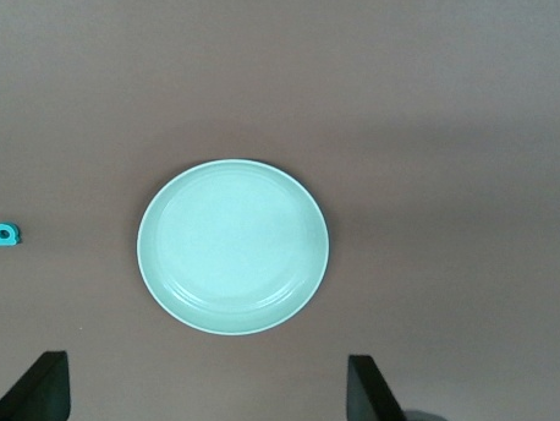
<question>Please report the distance between the lens and point (190, 143). I need it in cm.</question>
<answer>47 cm</answer>
<question>Camera distance of point (286, 47), in cm?</question>
<answer>45 cm</answer>
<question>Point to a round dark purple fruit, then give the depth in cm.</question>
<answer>I can't find the round dark purple fruit in this picture.</answer>
